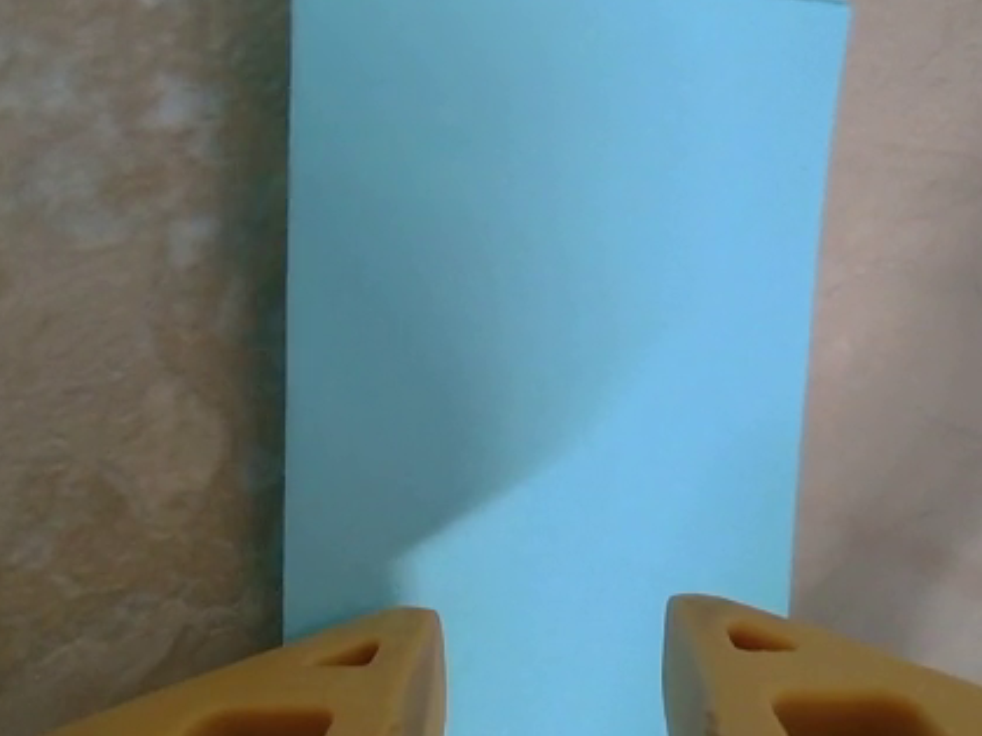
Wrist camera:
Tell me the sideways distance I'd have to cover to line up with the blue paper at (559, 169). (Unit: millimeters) 1 millimeter to the right.
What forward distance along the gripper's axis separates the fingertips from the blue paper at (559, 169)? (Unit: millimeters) The blue paper at (559, 169): 13 millimeters.
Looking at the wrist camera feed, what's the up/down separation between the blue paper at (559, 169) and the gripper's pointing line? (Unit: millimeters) Approximately 46 millimeters up.
